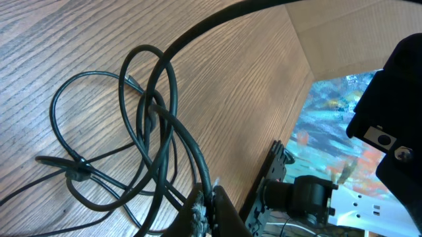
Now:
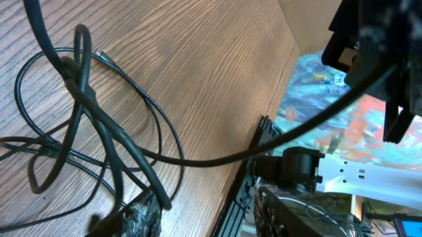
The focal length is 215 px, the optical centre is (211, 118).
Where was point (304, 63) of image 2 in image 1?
[318, 89]
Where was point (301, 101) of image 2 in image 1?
[313, 125]
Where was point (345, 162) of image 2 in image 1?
[359, 196]
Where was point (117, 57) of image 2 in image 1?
[141, 79]
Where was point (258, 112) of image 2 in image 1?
[270, 136]
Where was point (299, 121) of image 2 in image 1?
[310, 146]
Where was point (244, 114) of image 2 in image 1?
[257, 138]
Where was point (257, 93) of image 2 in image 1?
[270, 117]
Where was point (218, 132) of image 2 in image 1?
[231, 155]
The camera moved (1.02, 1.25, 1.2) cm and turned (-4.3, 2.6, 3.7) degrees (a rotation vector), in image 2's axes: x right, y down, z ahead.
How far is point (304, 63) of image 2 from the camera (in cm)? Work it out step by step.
In image 1: (318, 89)
Lens distortion: small
Without the rotation = (318, 89) rotated by (4.3, -2.6, -3.7) degrees = (305, 67)
Shift in y = 67 - 63 = 4 px, too small to triangulate
Depth by eye: about 90.4 cm
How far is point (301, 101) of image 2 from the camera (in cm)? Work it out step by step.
In image 1: (313, 125)
Lens distortion: small
Without the rotation = (313, 125) rotated by (4.3, -2.6, -3.7) degrees = (301, 103)
Shift in y = 103 - 101 = 2 px, too small to triangulate
Depth by eye: about 106.3 cm
